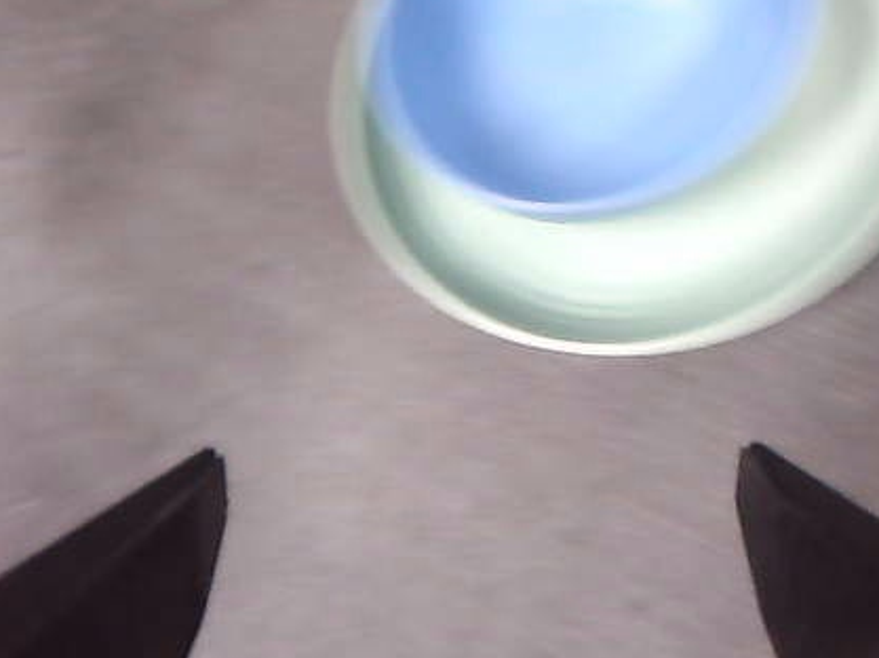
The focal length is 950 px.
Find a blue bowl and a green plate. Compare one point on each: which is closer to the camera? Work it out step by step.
Blue bowl: at (595, 9), depth ≈ 36.2 cm
Green plate: at (844, 190), depth ≈ 30.9 cm
Comparison: 30.9 < 36.2
Answer: green plate
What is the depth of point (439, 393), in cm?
32.5
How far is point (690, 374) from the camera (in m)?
0.307
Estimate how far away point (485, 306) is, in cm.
32.6
